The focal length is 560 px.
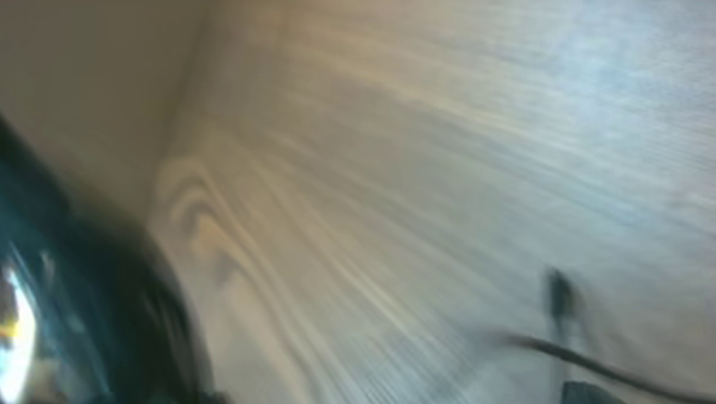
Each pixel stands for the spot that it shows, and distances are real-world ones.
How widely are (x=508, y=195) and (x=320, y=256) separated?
19.6 cm

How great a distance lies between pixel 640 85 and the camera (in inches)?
11.38

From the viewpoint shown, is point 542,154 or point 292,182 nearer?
point 542,154

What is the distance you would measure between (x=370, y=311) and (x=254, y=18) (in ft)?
1.377

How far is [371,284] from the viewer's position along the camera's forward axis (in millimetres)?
429

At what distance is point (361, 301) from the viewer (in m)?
0.434

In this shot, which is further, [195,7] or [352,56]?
[195,7]

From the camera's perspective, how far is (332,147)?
500mm

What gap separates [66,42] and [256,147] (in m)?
0.323

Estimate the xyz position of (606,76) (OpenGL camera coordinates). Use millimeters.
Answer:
(136, 69, -305)

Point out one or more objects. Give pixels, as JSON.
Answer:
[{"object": "loose cable", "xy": [685, 397]}]

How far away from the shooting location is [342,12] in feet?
1.721

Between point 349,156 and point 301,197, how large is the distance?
7.6cm

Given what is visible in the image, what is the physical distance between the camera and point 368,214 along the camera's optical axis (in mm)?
444

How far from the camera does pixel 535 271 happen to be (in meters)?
0.320

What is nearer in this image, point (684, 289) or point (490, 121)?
point (684, 289)

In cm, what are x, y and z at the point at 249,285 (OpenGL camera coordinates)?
(-11.2, -8.6, -57.7)

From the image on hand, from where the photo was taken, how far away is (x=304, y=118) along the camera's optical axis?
1.791 ft
